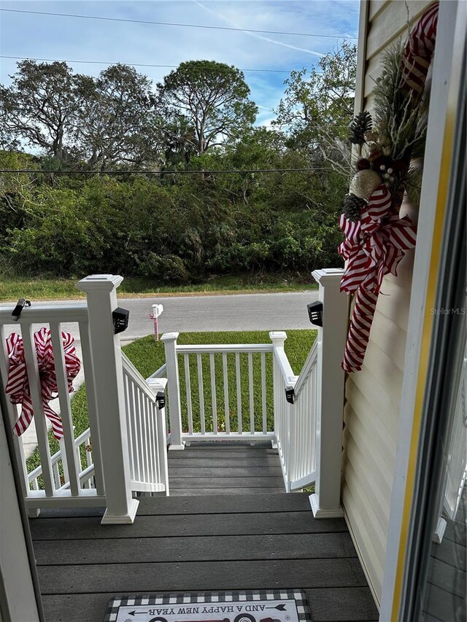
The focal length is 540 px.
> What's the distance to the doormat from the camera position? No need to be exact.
Approximately 175 cm.
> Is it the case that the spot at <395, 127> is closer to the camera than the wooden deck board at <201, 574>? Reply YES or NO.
YES.
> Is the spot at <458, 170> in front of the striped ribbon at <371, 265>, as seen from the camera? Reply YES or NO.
YES.
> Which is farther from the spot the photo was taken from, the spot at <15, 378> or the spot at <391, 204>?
The spot at <15, 378>.
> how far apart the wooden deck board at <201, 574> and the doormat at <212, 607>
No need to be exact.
Approximately 15 cm.
